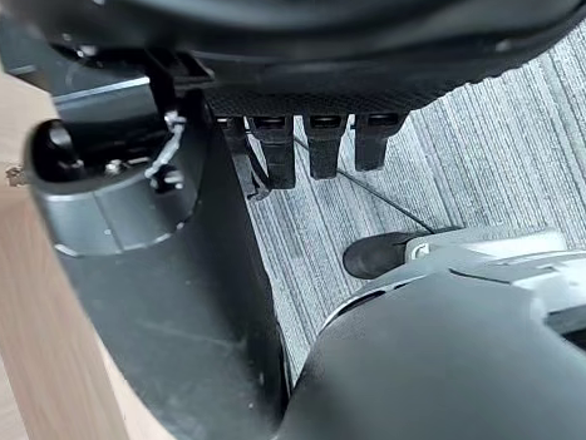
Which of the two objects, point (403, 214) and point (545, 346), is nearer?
point (545, 346)

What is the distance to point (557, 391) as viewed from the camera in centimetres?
5.9

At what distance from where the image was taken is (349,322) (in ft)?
0.369

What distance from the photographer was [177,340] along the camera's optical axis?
0.225 ft

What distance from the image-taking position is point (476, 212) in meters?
0.560

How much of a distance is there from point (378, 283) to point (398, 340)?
0.061 meters

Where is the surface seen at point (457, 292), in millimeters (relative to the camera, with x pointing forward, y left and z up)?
(101, -43, -19)

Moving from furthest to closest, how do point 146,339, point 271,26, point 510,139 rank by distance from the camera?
1. point 510,139
2. point 146,339
3. point 271,26

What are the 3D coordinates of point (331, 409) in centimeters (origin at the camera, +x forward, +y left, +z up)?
(8.1, -0.8, -4.0)

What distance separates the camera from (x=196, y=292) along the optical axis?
2.52 inches

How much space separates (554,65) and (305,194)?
0.393 meters

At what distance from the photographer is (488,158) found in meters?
0.552

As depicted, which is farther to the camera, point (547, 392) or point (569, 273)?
point (569, 273)

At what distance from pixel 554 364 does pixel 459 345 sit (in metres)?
0.017

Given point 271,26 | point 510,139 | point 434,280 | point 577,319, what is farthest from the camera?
point 510,139

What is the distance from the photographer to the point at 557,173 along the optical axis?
53.5 cm

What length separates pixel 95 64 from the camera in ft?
0.172

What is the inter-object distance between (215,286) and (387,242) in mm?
528

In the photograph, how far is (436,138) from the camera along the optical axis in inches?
22.27

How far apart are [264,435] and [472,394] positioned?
0.166 feet

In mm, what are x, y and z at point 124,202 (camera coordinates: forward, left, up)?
(53, 24, 3)
